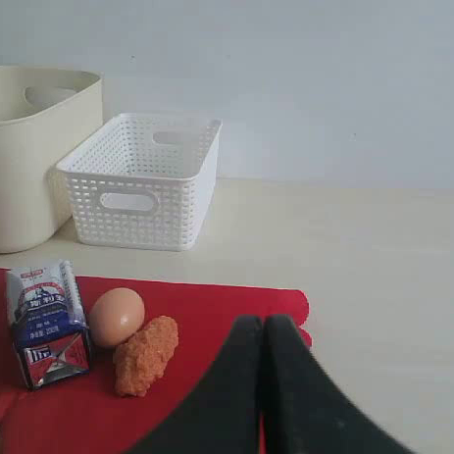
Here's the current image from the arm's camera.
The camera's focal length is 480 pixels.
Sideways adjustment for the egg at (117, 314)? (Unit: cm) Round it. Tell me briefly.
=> 11 cm left, more or less.
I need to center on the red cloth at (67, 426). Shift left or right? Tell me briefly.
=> From what I can see, left.
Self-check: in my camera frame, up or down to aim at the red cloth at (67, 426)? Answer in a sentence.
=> It's down.
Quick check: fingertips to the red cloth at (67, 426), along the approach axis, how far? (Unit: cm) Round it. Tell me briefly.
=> Looks like 16 cm.
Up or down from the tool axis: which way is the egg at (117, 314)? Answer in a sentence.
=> It's down.
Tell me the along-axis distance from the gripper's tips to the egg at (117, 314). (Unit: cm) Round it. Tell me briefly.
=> Something like 23 cm.
